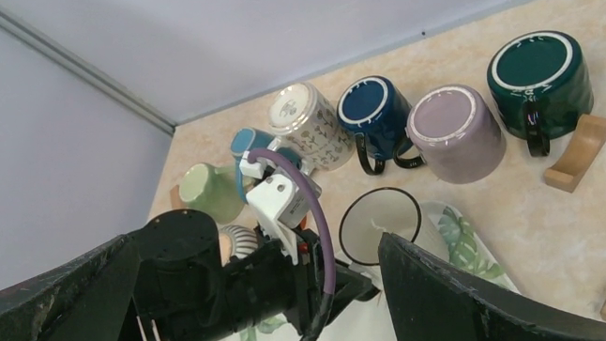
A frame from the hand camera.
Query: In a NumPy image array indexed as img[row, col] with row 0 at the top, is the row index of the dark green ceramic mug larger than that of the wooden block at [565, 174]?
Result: no
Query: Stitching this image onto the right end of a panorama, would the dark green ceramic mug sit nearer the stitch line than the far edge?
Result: no
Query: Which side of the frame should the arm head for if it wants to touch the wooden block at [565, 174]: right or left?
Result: right
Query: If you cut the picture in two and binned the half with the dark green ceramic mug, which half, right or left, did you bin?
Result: right
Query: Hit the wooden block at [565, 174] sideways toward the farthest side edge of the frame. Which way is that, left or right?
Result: left
